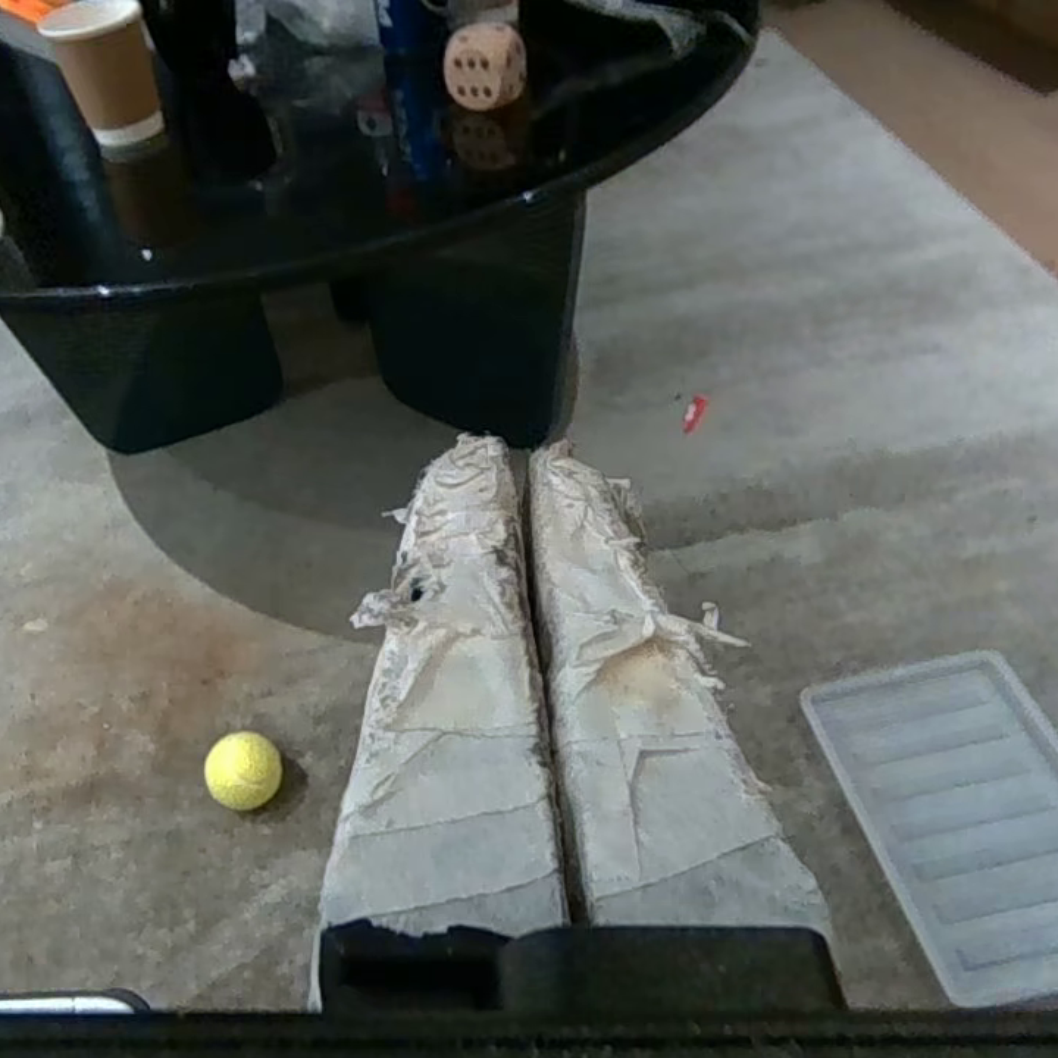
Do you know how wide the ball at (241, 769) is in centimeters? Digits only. 6.9
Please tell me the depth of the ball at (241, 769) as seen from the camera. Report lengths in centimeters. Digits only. 80.2
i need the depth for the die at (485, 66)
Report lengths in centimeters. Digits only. 72.1
